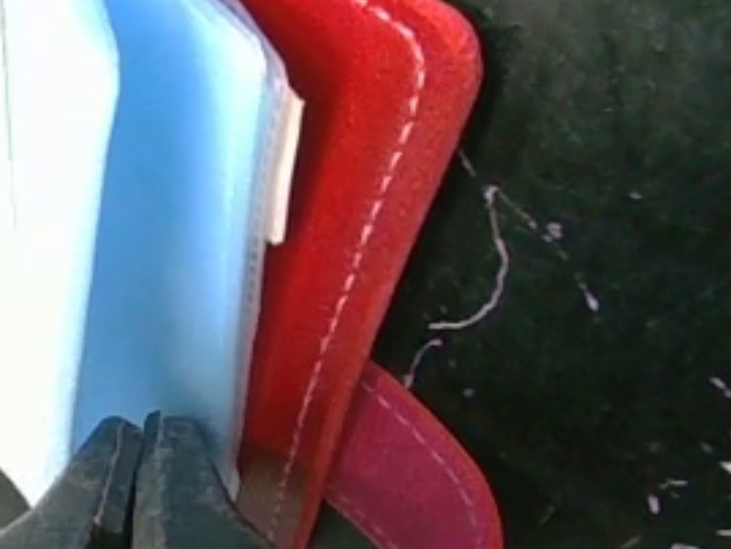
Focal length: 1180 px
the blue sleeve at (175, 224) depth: 4.9 inches.
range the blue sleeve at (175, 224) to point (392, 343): 1.0 inches.
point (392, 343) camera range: 5.0 inches.
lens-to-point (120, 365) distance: 5.5 inches.
